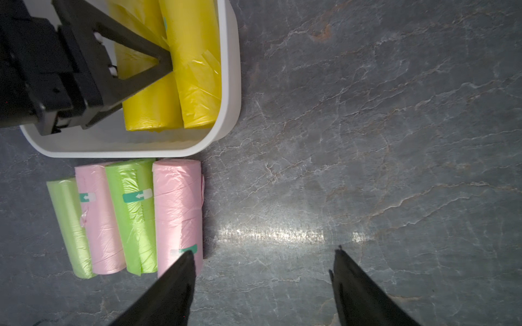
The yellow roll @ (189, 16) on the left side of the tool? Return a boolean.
true
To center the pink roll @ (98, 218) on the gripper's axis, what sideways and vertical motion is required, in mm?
Go 195 millimetres to the left and 68 millimetres down.
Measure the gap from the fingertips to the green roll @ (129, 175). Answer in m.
Around 0.184 metres, I'd say.
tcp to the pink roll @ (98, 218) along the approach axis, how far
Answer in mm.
About 102 millimetres.
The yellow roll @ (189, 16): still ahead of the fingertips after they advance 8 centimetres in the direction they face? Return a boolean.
true
